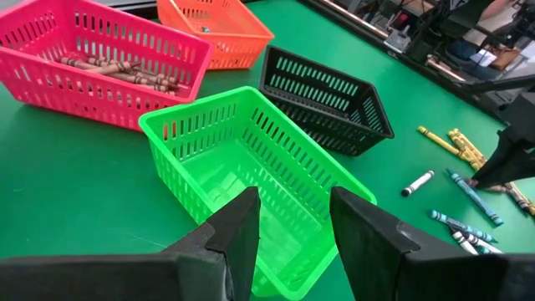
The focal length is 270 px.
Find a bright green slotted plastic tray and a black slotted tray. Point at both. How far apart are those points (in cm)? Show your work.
Bright green slotted plastic tray: pixel (252, 168), depth ≈ 27.4 cm
Black slotted tray: pixel (326, 96), depth ≈ 39.1 cm
Offset in the image plane ≈ 13.9 cm
Depth offset = 39.1 - 27.4 = 11.7 cm
Distance = √(offset in the image plane² + depth offset²) = √(13.9² + 11.7²) = 18.2 cm
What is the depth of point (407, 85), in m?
0.62
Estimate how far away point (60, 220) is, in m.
0.18
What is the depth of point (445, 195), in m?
0.37
